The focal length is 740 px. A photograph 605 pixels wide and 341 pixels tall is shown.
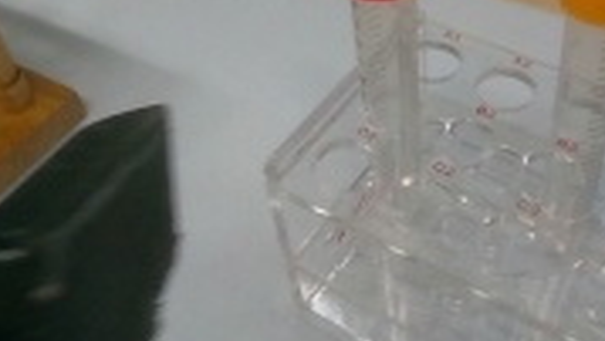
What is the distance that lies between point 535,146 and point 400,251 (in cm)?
4.9

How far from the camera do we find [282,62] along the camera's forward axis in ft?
1.09

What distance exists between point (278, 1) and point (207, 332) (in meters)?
0.18

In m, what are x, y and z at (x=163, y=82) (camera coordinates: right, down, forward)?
(-0.061, -0.040, 0.333)

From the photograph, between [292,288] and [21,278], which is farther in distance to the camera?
[292,288]

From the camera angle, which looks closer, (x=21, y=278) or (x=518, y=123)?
(x=21, y=278)

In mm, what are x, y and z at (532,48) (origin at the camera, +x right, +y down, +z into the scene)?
(103, -54, 318)

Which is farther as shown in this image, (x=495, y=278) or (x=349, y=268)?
(x=349, y=268)

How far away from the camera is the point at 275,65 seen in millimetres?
332

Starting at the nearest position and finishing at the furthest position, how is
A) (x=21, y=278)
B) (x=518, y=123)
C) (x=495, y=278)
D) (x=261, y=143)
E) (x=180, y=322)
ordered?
(x=21, y=278)
(x=495, y=278)
(x=518, y=123)
(x=180, y=322)
(x=261, y=143)

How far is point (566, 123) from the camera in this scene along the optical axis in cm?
19.1

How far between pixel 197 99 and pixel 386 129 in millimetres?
141

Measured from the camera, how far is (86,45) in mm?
357

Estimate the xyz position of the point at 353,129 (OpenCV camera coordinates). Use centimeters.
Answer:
(1.5, -1.2, 20.7)

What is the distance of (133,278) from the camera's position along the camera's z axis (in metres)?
0.08

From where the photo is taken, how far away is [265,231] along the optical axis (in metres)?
0.27

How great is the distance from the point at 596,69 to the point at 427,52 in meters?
0.06

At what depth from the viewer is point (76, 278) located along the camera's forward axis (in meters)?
0.07

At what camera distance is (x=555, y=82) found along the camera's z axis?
0.21 m

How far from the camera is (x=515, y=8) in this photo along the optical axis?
13.27 inches

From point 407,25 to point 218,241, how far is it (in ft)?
0.42

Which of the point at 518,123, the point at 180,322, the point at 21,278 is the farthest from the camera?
the point at 180,322

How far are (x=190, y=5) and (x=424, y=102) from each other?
19.7 centimetres
